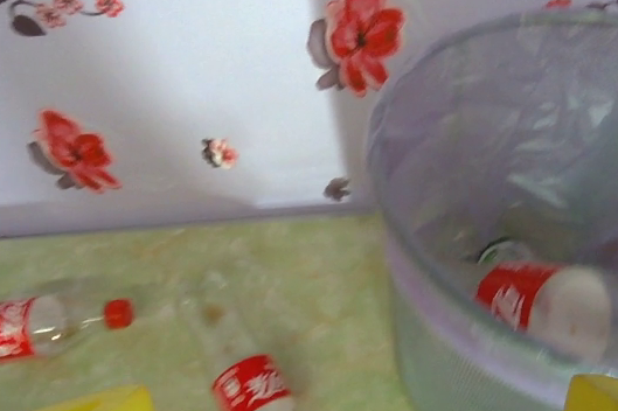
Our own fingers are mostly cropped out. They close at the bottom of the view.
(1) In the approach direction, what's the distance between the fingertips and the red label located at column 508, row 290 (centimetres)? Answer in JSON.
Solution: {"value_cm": 14.8}
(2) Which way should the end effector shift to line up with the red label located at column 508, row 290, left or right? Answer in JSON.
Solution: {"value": "right"}
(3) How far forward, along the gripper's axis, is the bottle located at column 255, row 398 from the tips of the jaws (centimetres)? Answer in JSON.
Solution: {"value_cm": 21.0}
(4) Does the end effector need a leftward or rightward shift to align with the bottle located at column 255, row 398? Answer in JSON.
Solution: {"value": "left"}
